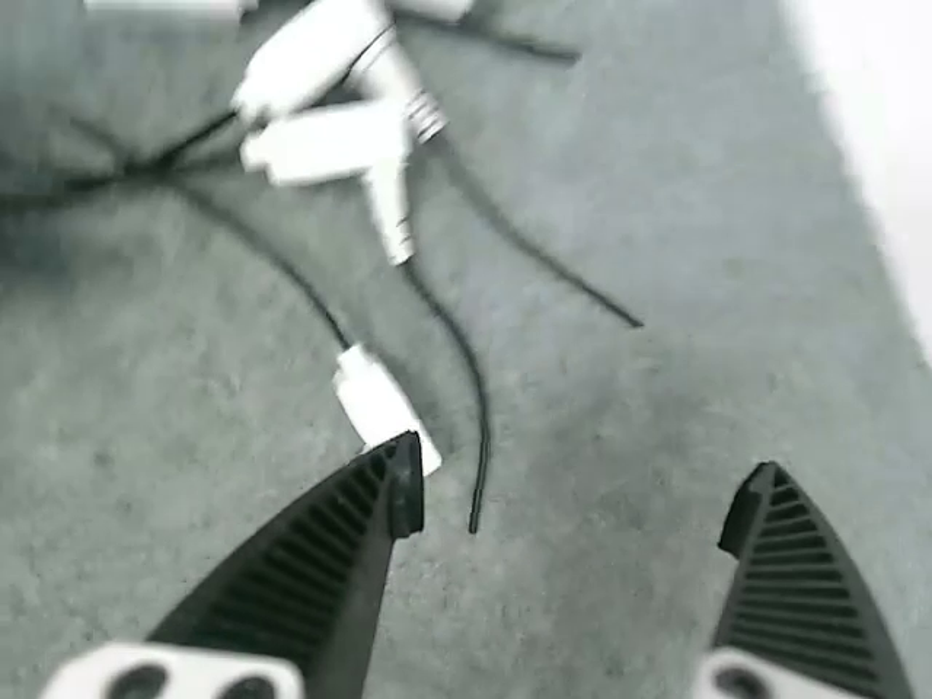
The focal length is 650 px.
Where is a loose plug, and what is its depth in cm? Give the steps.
Location: (374, 398)
Edge pixels: (356, 430), (407, 399)
Span in the image = √((407 − 356)² + (430 − 399)²) = 60 px
Real span ≈ 2.4 cm
Distance from the camera = focal length × real span ÷ span in the image = 650 × 2.4 ÷ 60 = 26.0 cm
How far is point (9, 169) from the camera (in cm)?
22.7
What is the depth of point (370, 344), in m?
0.272
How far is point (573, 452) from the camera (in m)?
0.305
